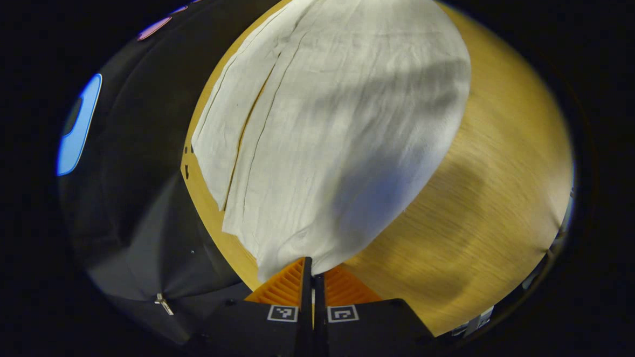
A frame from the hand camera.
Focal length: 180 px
Next: pixel x=301, y=263 or pixel x=430, y=128, which is closer to the camera?
Pixel x=430, y=128.
Can you tell how far pixel x=402, y=248 is from the camera? Report lengths in millimetres. A rough figure will do.
101 millimetres.
Depth check: which is nearer the camera, pixel x=187, y=124 or pixel x=310, y=183?
Pixel x=310, y=183.
How far back from the lens is pixel x=349, y=264? Report lengths in millimetres. A rough figure will do.
123 millimetres.
In the actual world, pixel x=301, y=263 is how far from pixel x=332, y=111? Report lengths in millimetres. A rough figure will do.
138 millimetres.
dist pixel x=310, y=183 to pixel x=349, y=264? Report lengths in millimetres. A rough figure will do.
83 millimetres.
How far back from the lens is pixel x=332, y=111? Report lengths in millimetres. A rough figure will do.
129 millimetres.
What distance is there between pixel x=402, y=248 and pixel x=430, y=128? Report lengths in millimetres. A rough figure will do.
93 millimetres.
